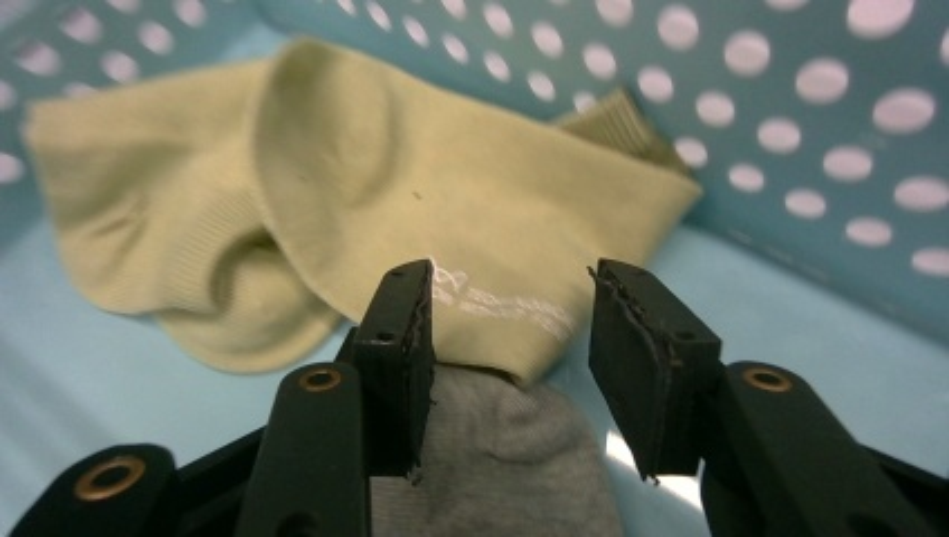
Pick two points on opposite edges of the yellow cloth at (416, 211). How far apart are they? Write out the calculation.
True size: about 17.6 cm
Opposite edges: (47, 197), (676, 221)
Apparent size = sqrt((676 - 47)^2 + (221 - 197)^2) = 629 px
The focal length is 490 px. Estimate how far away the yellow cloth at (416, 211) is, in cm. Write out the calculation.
Distance = focal length * true size / apparent size = 490 * 17.6 / 629 = 13.7 cm
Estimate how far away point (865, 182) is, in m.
0.105
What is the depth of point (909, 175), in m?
0.099
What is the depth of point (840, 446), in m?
0.054
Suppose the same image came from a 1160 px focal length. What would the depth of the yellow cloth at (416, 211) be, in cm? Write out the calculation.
Distance = focal length * true size / apparent size = 1160 * 17.6 / 629 = 32.5 cm
